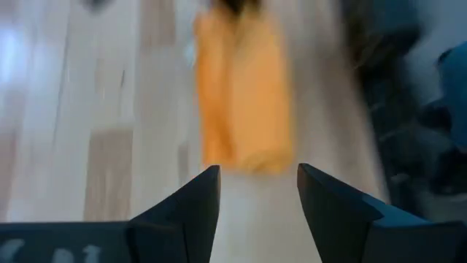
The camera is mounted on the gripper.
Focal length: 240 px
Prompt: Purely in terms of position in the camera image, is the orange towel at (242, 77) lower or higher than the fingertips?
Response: higher

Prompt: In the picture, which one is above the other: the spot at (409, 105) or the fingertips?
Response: the spot at (409, 105)

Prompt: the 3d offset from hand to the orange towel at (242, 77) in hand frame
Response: 0.5 centimetres left / 3.4 centimetres up / 9.7 centimetres forward

